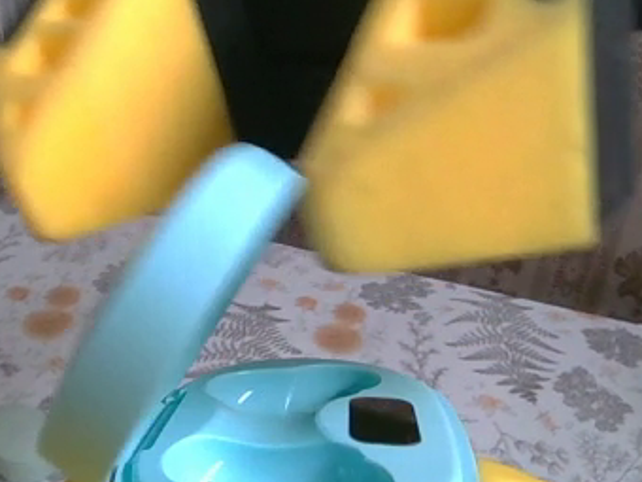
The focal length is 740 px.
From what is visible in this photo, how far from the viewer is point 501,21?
0.279ft

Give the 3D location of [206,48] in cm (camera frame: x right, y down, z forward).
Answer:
(-2.3, -3.9, 14.9)

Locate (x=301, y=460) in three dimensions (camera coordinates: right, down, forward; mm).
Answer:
(-2, 24, 80)

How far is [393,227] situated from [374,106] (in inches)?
0.56

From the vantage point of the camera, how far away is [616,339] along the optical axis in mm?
659

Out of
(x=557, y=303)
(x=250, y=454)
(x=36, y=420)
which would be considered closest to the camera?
(x=250, y=454)

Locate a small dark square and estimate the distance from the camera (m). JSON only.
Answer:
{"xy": [384, 422], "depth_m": 0.084}

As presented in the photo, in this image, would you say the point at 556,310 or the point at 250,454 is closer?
the point at 250,454

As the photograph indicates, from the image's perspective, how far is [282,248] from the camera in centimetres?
73.9

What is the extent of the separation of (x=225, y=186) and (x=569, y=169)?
0.147ft

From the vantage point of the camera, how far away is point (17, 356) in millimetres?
551

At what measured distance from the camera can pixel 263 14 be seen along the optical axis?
0.162 meters

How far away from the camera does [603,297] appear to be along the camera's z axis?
749 millimetres

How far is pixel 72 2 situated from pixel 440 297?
0.588 m

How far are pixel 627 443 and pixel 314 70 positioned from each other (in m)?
0.475

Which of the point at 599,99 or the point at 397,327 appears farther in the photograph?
the point at 397,327

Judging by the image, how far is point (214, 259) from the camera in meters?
0.064

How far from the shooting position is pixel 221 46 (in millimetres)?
153
